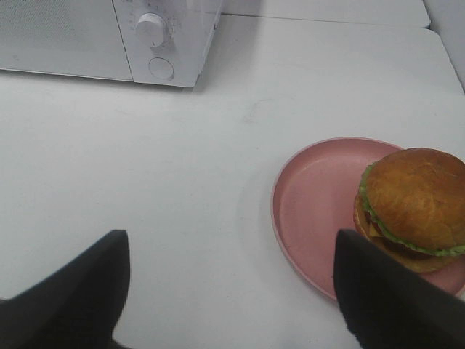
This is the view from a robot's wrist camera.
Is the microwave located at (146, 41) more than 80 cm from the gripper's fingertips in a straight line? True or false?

False.

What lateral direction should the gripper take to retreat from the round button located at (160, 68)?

Right.

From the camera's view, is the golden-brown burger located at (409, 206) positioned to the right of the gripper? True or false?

True.

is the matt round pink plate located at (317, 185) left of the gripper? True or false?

False.

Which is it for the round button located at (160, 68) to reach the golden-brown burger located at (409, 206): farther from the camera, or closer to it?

Closer.

